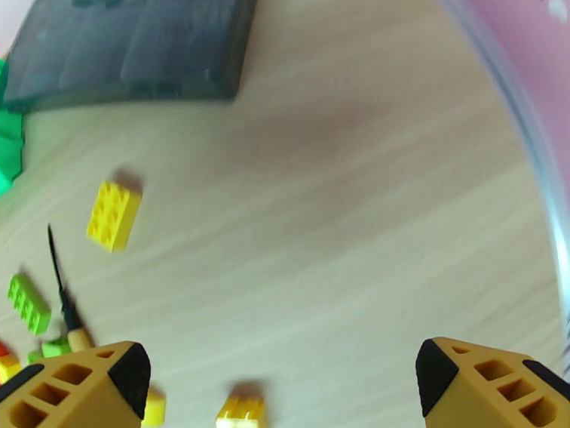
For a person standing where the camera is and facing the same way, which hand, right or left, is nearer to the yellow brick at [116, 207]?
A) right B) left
B)
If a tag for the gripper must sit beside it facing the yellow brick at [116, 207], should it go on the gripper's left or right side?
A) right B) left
B)
